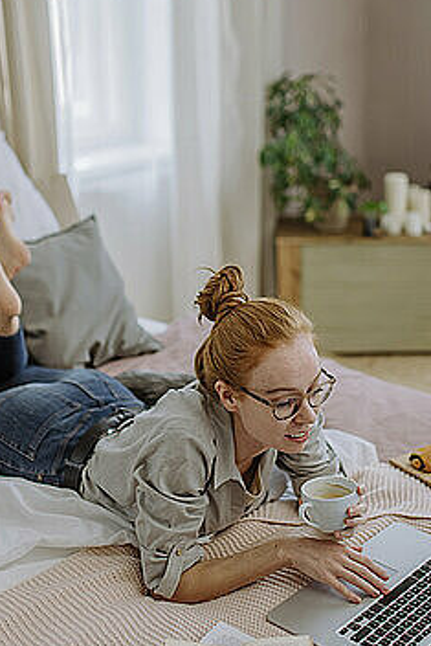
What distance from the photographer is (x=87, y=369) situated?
229 cm

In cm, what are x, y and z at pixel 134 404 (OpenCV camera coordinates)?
(-16, 16, 209)

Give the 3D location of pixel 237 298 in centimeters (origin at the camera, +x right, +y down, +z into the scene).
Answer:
(4, -4, 168)

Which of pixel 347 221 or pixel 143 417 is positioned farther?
pixel 347 221

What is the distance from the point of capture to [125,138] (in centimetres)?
345

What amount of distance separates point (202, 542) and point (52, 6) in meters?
1.86

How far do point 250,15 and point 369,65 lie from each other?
0.82 metres

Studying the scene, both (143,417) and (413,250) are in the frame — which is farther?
(413,250)

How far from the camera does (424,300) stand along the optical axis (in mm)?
3652

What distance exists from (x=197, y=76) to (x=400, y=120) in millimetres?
1078

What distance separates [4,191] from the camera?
2.42 meters

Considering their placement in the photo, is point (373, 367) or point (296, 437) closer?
point (296, 437)

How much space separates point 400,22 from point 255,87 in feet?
2.61

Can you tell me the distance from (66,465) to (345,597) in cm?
59

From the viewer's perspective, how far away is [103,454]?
1.80 meters

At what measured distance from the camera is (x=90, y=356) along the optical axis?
252cm

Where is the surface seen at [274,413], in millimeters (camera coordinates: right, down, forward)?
(90, 138, 1598)

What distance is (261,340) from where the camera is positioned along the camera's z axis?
5.23 ft

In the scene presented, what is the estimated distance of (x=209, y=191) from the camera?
11.7ft

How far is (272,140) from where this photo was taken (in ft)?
12.6

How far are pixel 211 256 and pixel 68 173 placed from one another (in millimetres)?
715
